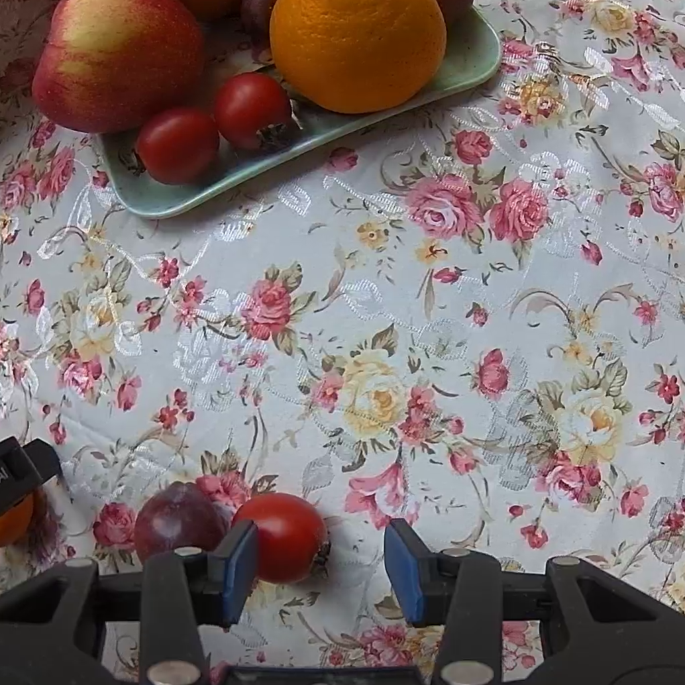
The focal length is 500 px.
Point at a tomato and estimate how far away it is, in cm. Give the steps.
Pixel: (287, 536)
Edge pixels: (263, 493), (305, 577)
Size in pixels = √((305 - 263)² + (577 - 493)²) = 94 px
Physical size ≈ 3.2 cm
Distance = focal length · physical size / size in pixels = 500 · 3.2 / 94 = 17.0 cm
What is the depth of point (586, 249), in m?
0.169
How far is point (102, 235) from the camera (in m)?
0.198
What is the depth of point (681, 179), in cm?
16.0
